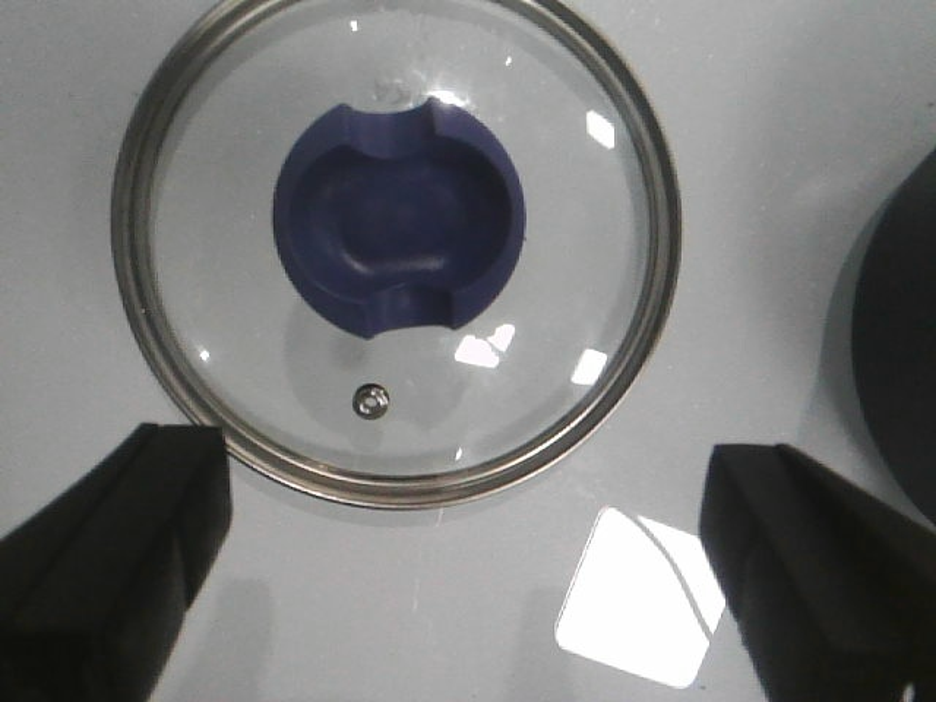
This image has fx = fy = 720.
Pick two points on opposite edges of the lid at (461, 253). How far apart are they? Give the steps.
Real size ≈ 17.6 cm
Opposite edges: (114, 253), (677, 253)
Size in pixels = 677 − 114 = 563 px
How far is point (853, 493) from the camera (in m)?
0.087
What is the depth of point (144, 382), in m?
0.229
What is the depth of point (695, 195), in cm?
23.9
